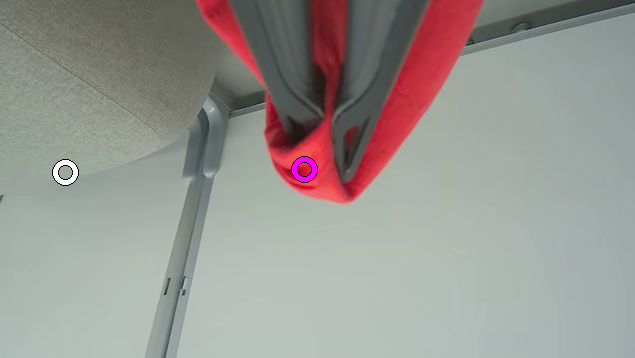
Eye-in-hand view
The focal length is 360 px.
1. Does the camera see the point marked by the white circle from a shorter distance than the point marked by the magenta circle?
no
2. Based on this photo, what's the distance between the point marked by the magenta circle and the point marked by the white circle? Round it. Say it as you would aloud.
sixty-five centimetres
